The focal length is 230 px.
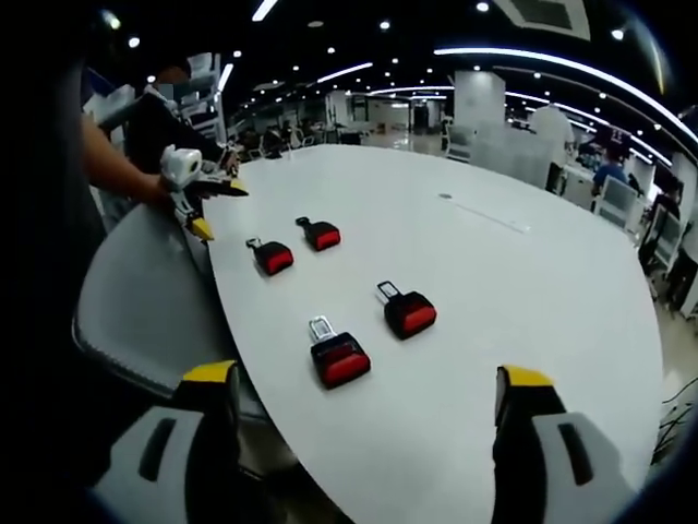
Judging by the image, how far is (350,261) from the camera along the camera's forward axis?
378 millimetres

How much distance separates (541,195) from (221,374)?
103.2 cm

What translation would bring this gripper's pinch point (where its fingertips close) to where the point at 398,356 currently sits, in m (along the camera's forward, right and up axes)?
(0.107, 0.041, -0.033)

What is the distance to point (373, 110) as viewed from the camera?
4.761 meters

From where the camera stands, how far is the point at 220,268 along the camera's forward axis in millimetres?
388

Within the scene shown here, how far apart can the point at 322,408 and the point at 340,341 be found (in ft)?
0.237

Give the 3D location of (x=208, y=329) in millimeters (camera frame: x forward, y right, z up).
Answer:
(276, -213, -89)

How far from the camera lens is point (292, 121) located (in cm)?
474.6

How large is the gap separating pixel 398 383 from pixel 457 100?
18.960 ft

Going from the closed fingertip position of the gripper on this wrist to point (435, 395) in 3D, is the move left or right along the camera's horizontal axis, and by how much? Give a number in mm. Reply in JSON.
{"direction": "right", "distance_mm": 73}

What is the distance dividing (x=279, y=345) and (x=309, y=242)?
229 mm

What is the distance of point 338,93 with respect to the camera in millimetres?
4560

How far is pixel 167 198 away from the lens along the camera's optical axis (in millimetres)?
311

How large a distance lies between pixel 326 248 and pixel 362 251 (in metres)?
0.066

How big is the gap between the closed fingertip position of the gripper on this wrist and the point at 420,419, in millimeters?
106

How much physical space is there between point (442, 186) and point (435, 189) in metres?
0.047

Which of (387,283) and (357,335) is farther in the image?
(387,283)

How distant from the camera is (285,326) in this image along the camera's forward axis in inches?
10.79

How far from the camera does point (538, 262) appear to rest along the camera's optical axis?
342 mm

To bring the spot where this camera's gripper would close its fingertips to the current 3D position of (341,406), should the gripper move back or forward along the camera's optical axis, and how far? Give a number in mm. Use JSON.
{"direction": "forward", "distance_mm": 65}

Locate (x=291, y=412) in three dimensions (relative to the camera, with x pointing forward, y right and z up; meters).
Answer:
(0.185, -0.063, -0.139)

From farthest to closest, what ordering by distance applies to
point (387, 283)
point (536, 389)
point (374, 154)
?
point (374, 154) → point (387, 283) → point (536, 389)

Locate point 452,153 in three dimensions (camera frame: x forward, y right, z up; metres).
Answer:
(2.721, 1.313, 1.575)

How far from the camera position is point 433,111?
4384mm

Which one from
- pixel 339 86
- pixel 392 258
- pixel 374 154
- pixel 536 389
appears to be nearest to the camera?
pixel 536 389

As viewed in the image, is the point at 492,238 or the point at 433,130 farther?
the point at 433,130

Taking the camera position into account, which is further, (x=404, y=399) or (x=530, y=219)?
(x=530, y=219)
